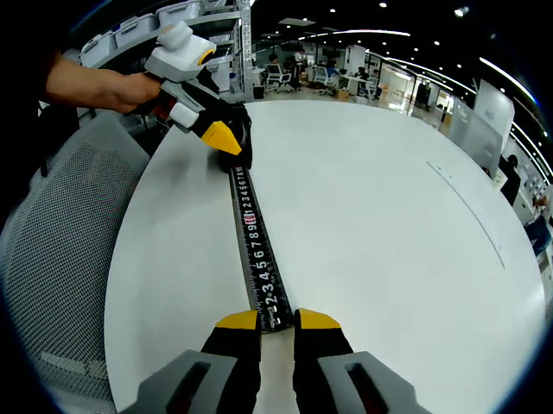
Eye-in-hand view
Input: Given the case near (244, 158) and the point at (318, 71), return the one farther from the camera.
A: the case near (244, 158)
B: the point at (318, 71)
Output: B: the point at (318, 71)
Input: Given the point at (273, 297) and the point at (171, 275), return the one farther from the camera.
A: the point at (273, 297)
B: the point at (171, 275)
Output: B: the point at (171, 275)
Input: Given the point at (390, 197) and the point at (178, 142), return the one farther from the camera.
A: the point at (390, 197)
B: the point at (178, 142)
Output: B: the point at (178, 142)
Input: How far is the point at (178, 142) located from the case near (244, 158)?
A: 0.03 m
B: 0.06 m
C: 0.11 m
D: 0.21 m
Output: D: 0.21 m
